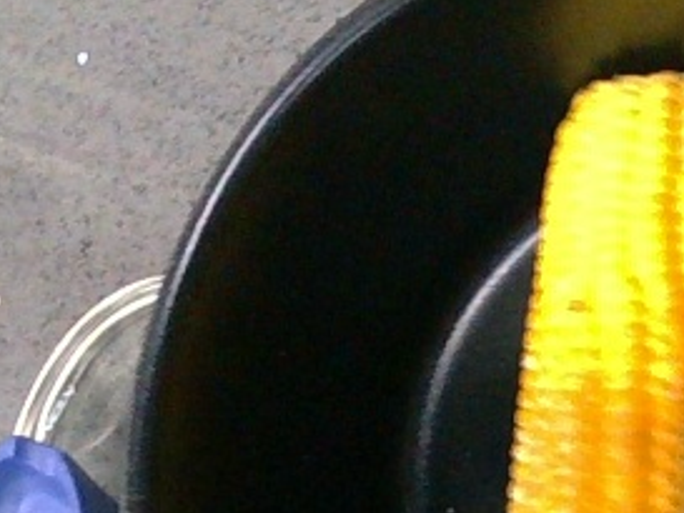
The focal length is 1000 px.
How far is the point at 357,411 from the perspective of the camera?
9.39 inches

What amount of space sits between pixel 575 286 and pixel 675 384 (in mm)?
27

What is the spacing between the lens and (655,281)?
177mm

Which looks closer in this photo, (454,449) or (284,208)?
(284,208)

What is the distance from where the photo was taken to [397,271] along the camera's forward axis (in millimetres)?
232

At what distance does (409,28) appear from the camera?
176mm

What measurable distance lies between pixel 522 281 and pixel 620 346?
6.4cm

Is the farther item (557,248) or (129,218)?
(129,218)

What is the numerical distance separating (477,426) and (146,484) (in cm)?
8.3

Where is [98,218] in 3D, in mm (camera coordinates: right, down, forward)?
(-89, -13, 375)

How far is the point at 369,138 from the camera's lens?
0.657 ft

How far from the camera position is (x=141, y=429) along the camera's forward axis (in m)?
0.199

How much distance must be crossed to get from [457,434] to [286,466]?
45 mm

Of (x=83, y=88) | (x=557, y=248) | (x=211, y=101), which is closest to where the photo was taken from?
(x=557, y=248)

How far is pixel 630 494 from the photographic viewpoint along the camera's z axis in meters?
0.167

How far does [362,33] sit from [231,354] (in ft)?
0.238

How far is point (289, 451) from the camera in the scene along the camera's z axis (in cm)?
22.4

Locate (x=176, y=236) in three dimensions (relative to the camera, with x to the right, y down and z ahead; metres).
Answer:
(-0.055, -0.006, 0.341)

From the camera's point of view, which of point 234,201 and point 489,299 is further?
point 489,299

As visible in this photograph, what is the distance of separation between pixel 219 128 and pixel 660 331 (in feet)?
0.647

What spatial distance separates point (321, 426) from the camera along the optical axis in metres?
0.230

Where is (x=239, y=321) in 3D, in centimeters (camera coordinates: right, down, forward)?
(-2.1, 1.4, 21.0)

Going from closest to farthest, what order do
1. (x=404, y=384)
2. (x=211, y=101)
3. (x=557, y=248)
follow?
1. (x=557, y=248)
2. (x=404, y=384)
3. (x=211, y=101)
